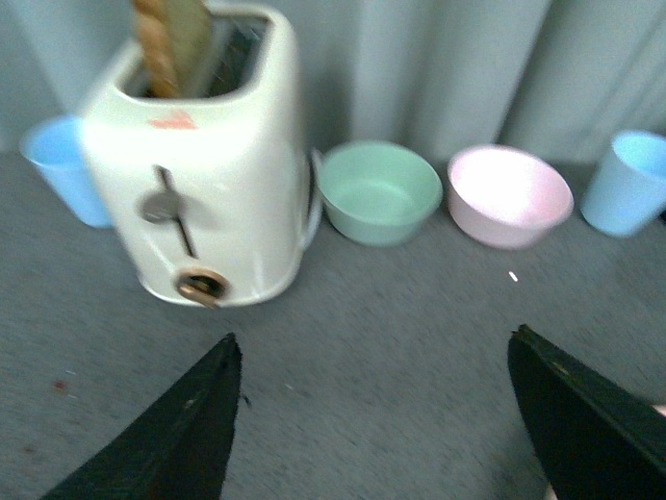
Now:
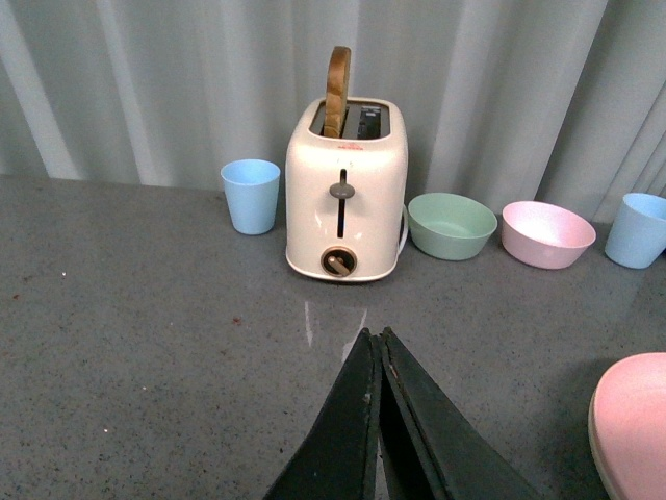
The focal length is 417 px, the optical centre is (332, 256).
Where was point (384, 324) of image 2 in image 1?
[275, 368]
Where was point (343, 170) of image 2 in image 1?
[162, 168]
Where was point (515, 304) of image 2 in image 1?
[459, 313]
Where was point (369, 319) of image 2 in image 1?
[255, 361]
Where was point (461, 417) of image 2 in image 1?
on the gripper
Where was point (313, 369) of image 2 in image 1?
hidden
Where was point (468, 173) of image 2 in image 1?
[410, 104]
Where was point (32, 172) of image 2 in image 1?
out of view
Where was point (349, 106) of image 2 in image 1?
[214, 25]
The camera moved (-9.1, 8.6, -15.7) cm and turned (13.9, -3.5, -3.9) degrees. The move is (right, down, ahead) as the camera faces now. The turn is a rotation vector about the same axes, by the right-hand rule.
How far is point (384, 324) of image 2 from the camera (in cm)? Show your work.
Same point in image 1: (275, 368)
Lens distortion: small
Corrected for the turn = (275, 368) rotated by (-13.9, 3.5, 3.9) degrees = (285, 481)
Parallax in y = 481 - 324 = 157 px
Pixels from centre = 481 - 256 = 225 px
Depth = (focal length * move down - pixels from centre * move ahead) / parallax = (417 * 8.6 - 225 * (-15.7)) / 157 = (3586.2 - (-3532.5)) / 157 = 7118.7 / 157 = 45.3 cm
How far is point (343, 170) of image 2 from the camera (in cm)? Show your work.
Same point in image 1: (162, 168)
Lens distortion: small
Corrected for the turn = (162, 168) rotated by (-13.9, 3.5, 3.9) degrees = (197, 261)
Parallax in x = 197 - 343 = -146 px
Pixels from centre = 197 - 332 = -135 px
Depth = (focal length * move right - pixels from centre * move ahead) / parallax = (417 * (-9.1) - (-135) * (-15.7)) / (-146) = (-3794.7 - 2119.5) / (-146) = -5914.2 / (-146) = 40.5 cm
